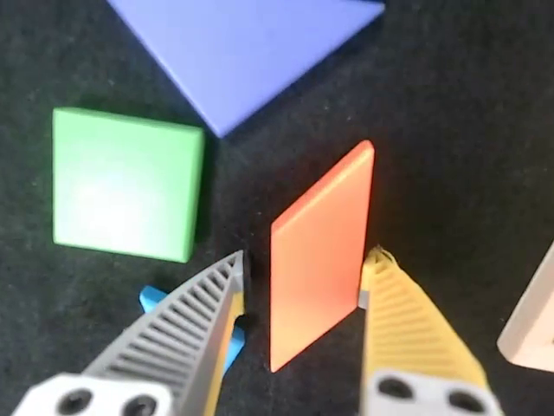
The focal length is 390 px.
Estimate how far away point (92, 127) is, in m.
0.09
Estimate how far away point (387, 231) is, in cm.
11.2
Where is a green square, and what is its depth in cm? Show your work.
Position in the image: (125, 184)
Edge pixels: (51, 174), (198, 195)
Apparent size = √((198 − 51)² + (195 − 174)²) = 148 px
Physical size ≈ 3.5 cm
Depth = focal length × physical size ÷ apparent size = 390 × 3.5 ÷ 148 = 9.2 cm
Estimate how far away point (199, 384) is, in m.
0.08
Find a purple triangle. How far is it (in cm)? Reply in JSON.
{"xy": [238, 52], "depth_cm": 8.8}
